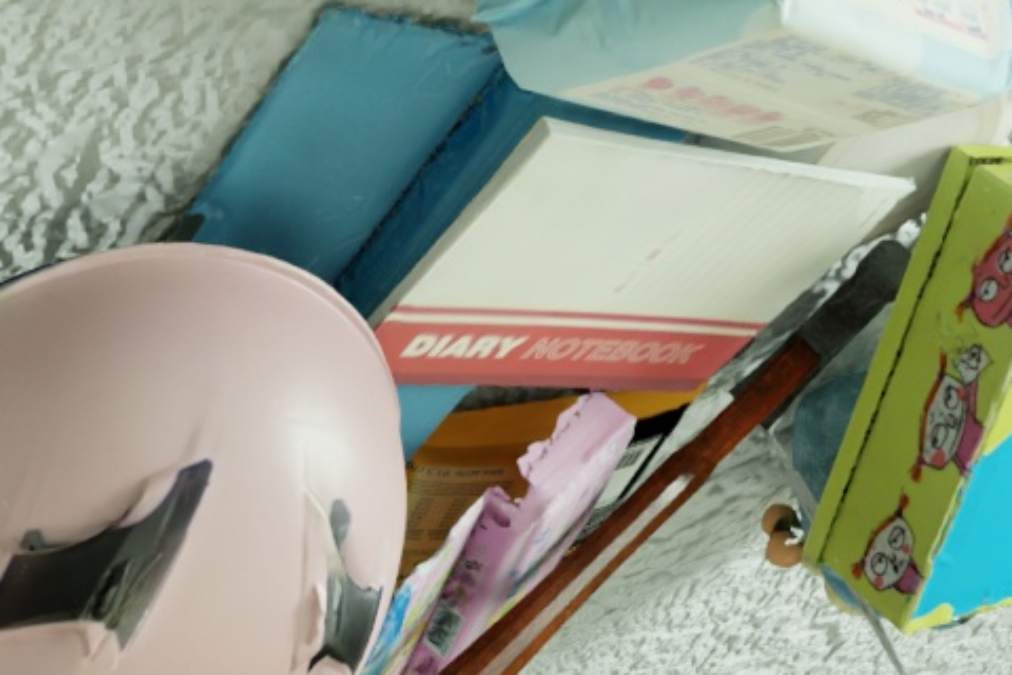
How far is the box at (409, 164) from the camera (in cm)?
73.4
